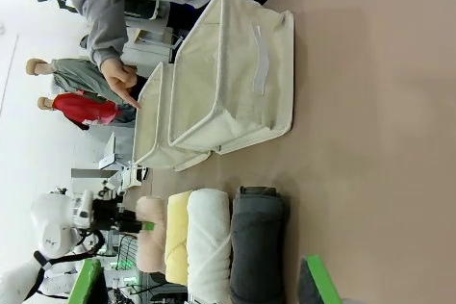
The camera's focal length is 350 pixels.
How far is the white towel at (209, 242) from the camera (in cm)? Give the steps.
True size ~ 21.2 cm
Opposite edges: (209, 190), (209, 301)
Size in pixels = 301 - 190 = 111 px
Depth = focal length * true size / size in pixels = 350 * 21.2 / 111 = 66.8 cm
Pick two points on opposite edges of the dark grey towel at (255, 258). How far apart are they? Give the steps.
True size ~ 7.2 cm
Opposite edges: (233, 258), (281, 259)
Size in pixels = sqrt((281 - 233)**2 + (259 - 258)**2) = 48 px
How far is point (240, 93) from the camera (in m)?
0.492
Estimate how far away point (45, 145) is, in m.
5.231
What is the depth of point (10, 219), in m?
4.786
